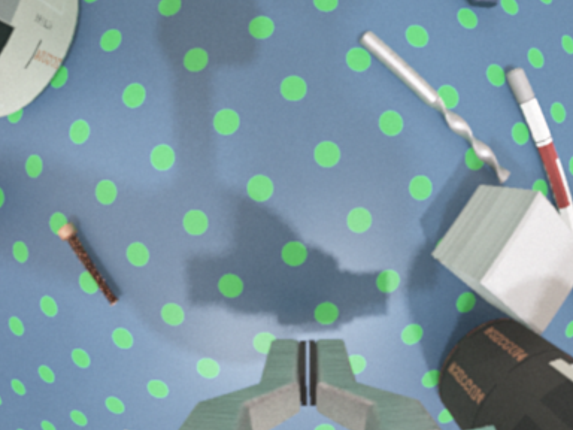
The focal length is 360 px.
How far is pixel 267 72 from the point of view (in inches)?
4.97

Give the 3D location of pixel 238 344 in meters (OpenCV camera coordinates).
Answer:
(-0.020, 0.051, 0.138)

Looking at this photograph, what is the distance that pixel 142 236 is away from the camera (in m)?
0.13

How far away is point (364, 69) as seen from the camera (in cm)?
12.7

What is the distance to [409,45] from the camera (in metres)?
0.13

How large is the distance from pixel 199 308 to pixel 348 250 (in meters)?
0.06

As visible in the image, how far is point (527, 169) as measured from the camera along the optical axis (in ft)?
0.43

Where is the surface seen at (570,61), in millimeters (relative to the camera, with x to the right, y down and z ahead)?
(136, -75, 127)

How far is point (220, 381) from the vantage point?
140mm

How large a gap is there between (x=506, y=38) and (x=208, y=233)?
150 millimetres

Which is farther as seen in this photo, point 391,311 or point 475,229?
point 391,311

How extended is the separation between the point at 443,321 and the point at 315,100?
0.10m

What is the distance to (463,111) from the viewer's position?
0.13 metres

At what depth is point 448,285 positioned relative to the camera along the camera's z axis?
0.452 ft

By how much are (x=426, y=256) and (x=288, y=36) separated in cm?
10.0
